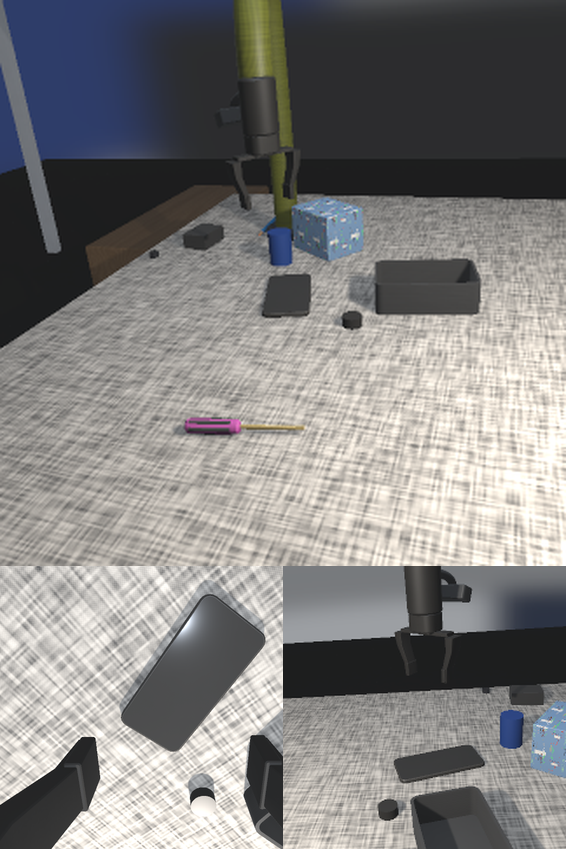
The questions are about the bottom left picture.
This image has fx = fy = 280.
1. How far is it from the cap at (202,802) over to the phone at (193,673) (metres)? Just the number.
0.151
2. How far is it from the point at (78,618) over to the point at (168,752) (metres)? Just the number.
0.166
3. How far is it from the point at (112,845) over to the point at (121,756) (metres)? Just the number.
0.136
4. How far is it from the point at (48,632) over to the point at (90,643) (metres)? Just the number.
0.040
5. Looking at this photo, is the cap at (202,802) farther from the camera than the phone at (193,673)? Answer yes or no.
Yes
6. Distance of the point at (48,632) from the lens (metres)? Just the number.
0.278
